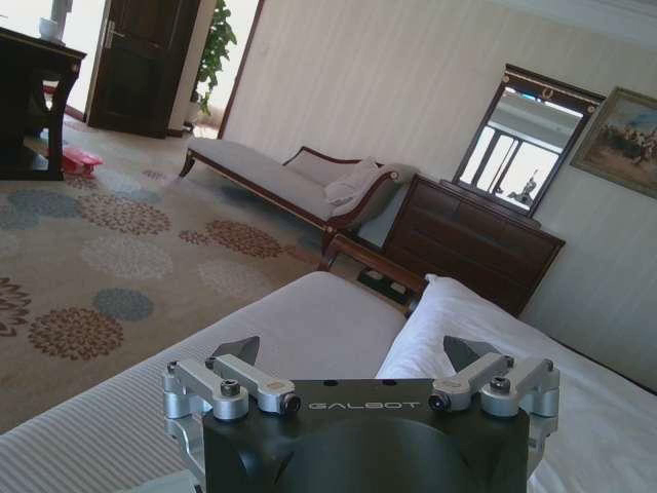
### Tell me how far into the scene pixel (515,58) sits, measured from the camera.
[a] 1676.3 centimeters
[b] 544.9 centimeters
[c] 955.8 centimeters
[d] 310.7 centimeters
[d]

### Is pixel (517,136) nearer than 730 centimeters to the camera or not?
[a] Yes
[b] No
[a]

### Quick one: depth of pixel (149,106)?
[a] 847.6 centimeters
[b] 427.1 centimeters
[b]

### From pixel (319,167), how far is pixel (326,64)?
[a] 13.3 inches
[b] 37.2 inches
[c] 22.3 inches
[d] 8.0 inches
[b]

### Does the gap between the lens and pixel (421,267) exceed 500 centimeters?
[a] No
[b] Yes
[a]

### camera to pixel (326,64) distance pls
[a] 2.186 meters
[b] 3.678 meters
[b]

